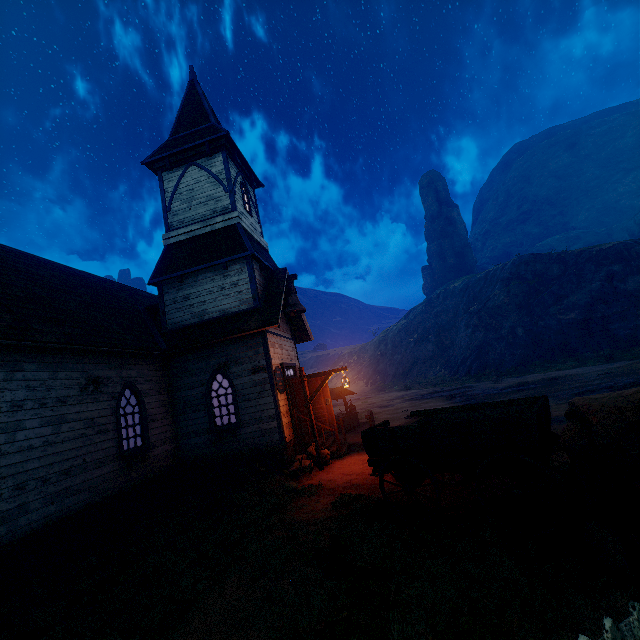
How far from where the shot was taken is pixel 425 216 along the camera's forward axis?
73.0m

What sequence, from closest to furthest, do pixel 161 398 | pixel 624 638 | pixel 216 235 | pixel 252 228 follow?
1. pixel 624 638
2. pixel 161 398
3. pixel 216 235
4. pixel 252 228

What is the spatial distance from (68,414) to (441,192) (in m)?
76.1

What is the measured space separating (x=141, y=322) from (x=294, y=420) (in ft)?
24.1

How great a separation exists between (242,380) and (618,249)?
1425 inches

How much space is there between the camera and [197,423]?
1152cm

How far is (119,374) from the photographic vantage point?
983 centimetres

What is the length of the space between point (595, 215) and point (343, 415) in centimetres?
8982

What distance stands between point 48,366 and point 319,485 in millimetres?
7467

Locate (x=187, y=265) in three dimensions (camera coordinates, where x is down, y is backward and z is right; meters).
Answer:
(-2.12, -12.47, -5.16)

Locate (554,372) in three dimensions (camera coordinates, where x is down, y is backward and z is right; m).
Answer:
(3.69, -22.47, 16.47)

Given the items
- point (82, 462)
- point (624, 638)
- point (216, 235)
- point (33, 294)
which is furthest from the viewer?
point (216, 235)

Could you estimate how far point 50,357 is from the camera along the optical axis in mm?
7910

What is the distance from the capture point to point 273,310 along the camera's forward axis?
445 inches

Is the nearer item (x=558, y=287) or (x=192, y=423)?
(x=192, y=423)

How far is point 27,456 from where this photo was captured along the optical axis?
7.44m

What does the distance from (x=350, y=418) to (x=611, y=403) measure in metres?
14.3

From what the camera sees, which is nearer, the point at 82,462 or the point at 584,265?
the point at 82,462

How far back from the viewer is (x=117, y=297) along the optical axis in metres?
14.5

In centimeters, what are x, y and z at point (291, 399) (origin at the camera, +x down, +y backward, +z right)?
(306, -1231, -110)

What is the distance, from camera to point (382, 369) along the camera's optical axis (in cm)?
5041

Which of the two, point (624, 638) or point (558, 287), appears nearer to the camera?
point (624, 638)

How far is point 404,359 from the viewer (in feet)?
158
